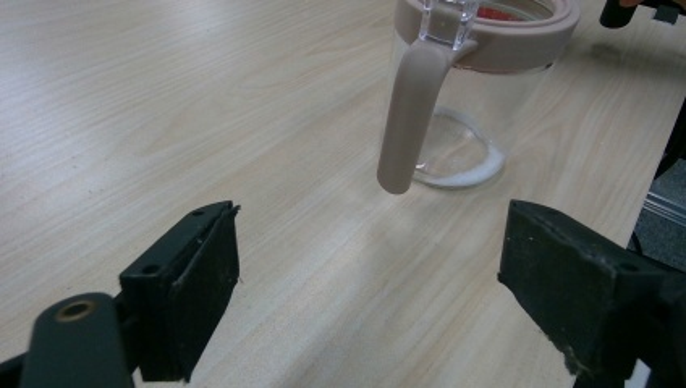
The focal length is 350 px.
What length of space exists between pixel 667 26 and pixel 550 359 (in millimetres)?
444

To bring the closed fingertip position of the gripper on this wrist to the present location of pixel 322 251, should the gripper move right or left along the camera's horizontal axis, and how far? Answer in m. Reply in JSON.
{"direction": "left", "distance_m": 0.020}

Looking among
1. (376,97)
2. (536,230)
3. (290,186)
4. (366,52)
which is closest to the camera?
(536,230)

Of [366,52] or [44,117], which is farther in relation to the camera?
[366,52]

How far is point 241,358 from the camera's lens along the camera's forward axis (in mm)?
141

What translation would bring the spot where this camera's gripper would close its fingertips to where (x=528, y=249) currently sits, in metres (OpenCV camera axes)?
(0.036, 0.006, -0.028)

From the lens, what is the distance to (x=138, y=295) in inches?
2.48

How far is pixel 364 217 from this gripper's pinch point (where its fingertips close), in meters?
0.078

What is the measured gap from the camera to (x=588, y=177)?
21.9 cm

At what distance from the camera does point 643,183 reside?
0.217m

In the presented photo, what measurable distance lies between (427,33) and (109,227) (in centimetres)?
17.8

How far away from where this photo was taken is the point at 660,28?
38.5 cm

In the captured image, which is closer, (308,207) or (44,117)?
(308,207)

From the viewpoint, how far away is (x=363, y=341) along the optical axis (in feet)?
0.482

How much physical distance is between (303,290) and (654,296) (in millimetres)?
127

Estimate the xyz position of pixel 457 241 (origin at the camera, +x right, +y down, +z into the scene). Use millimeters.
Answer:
(59, 25, 183)

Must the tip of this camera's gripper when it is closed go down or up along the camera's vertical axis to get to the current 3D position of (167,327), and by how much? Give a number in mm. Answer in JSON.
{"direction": "down", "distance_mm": 17}

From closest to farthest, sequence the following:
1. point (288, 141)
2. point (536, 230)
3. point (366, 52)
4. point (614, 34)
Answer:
point (536, 230) → point (288, 141) → point (366, 52) → point (614, 34)

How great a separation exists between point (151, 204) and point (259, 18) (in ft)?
0.808

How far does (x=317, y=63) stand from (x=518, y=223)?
0.249 metres

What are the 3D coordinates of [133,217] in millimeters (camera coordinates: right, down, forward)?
(-111, 12, 184)

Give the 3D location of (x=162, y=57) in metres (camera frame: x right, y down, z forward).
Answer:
(-0.153, -0.116, 0.295)

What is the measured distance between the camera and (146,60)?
0.290m

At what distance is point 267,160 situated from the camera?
217mm

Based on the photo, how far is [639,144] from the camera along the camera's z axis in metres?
0.242

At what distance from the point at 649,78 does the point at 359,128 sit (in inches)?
10.67

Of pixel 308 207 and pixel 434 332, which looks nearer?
pixel 434 332
